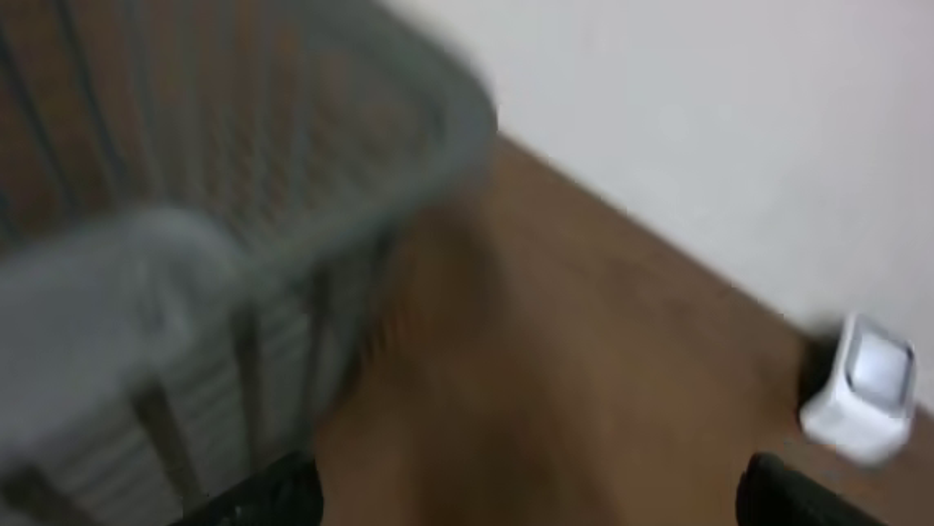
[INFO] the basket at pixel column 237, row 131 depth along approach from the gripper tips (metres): 0.294
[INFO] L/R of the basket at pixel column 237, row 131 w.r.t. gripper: left
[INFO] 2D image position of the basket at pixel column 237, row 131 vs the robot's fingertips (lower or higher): higher
